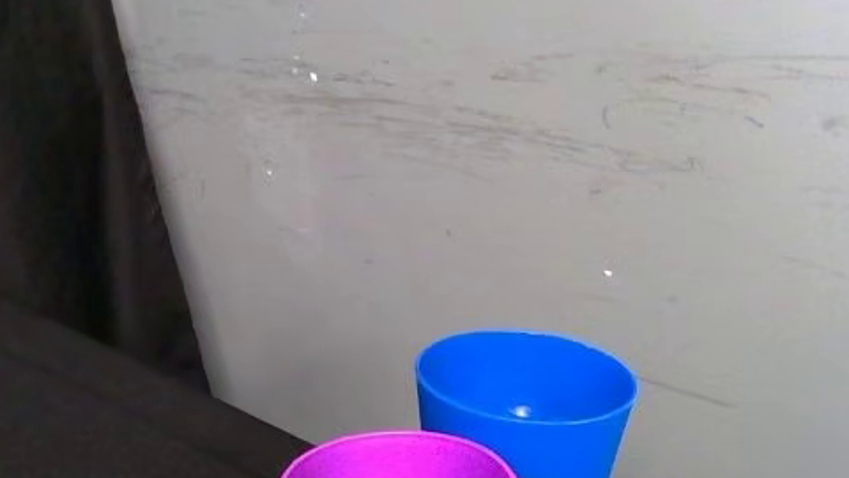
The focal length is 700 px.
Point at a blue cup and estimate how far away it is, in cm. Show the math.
Position in the image: (556, 445)
Edges: (420, 398), (612, 459)
Apparent size = √((612 − 420)² + (459 − 398)²) = 201 px
Physical size ≈ 5.7 cm
Distance from the camera = focal length × physical size ÷ apparent size = 700 × 5.7 ÷ 201 = 19.9 cm
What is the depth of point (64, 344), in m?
0.61
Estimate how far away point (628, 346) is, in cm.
58.7
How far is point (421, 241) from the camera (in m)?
0.69
